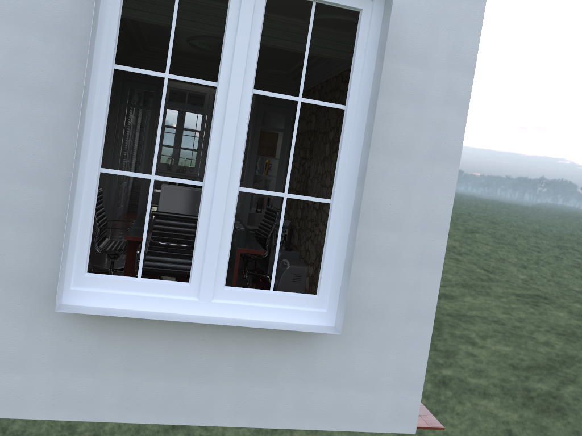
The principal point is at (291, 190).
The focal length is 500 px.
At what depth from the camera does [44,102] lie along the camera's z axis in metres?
2.66

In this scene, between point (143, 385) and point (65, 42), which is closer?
point (65, 42)

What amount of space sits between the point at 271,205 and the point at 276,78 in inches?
84.2

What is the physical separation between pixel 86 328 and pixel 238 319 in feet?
2.77

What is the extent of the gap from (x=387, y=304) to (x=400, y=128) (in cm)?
110

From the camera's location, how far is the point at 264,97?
27.4 feet

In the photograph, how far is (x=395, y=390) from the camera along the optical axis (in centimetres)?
319

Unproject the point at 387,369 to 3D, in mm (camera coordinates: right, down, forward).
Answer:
(607, 1135, 3171)

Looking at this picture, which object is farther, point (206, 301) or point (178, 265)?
point (178, 265)

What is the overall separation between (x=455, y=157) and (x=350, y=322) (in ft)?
3.99

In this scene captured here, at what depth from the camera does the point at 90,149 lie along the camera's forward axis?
2.61 metres

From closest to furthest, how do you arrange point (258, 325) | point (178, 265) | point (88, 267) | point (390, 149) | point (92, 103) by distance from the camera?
point (92, 103), point (258, 325), point (390, 149), point (178, 265), point (88, 267)

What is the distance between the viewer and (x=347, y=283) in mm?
2823

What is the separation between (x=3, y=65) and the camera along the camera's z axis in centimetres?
261

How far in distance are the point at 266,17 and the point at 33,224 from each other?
3.13 m

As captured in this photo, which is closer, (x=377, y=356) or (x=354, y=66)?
(x=354, y=66)

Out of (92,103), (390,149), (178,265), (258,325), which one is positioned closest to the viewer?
(92,103)

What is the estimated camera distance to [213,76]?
8108 millimetres

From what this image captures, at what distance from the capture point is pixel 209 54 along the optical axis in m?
7.22

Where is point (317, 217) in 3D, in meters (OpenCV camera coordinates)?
(0.32, 0.33, 6.18)

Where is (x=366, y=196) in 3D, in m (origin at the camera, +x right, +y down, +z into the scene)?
(0.46, 0.04, 3.06)

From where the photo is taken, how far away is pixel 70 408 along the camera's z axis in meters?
2.80

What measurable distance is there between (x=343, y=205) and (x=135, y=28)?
4.58 meters
